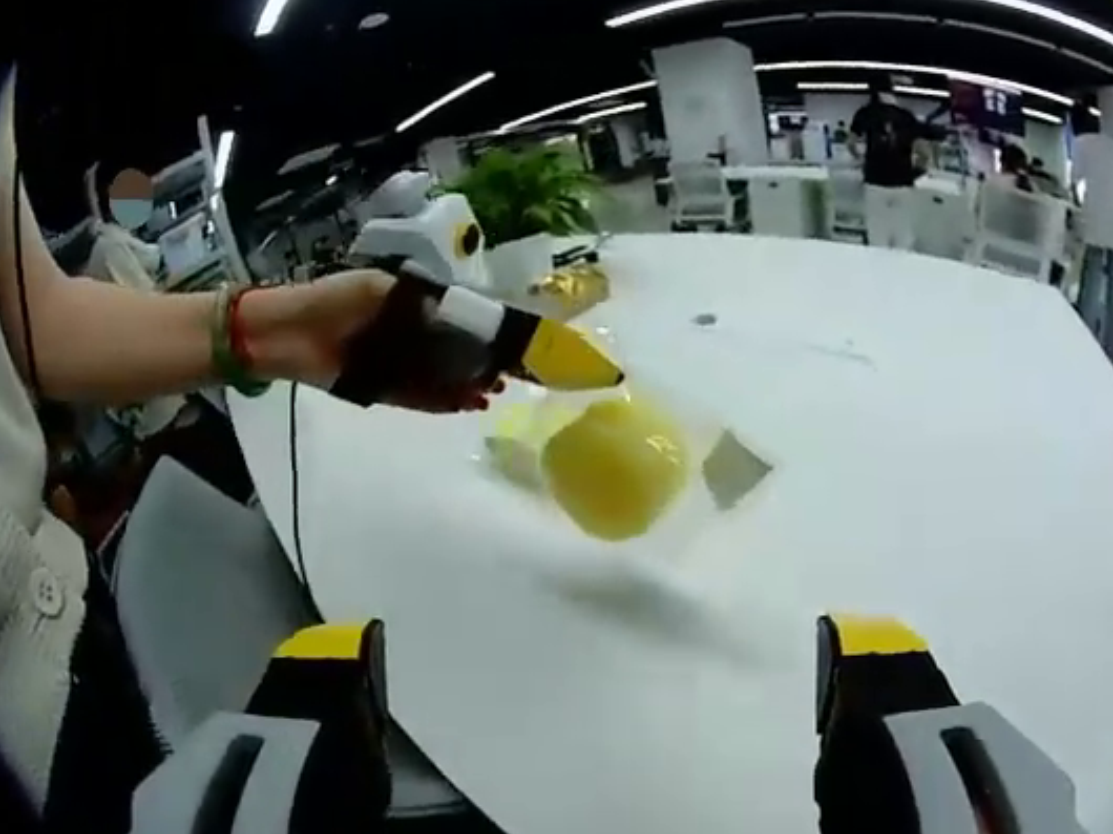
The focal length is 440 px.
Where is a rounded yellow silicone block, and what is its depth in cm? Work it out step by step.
Pixel: (618, 467)
Edge pixels: (568, 514), (665, 417)
Size in the image = √((665 − 568)² + (514 − 417)²) = 137 px
Real size ≈ 7.6 cm
Depth = focal length × real size / size in the image = 440 × 7.6 / 137 = 24.4 cm
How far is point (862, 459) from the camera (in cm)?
33.6
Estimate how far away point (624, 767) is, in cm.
18.8
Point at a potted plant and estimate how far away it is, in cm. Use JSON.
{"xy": [528, 194], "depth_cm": 76.3}
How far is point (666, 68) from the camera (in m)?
4.08
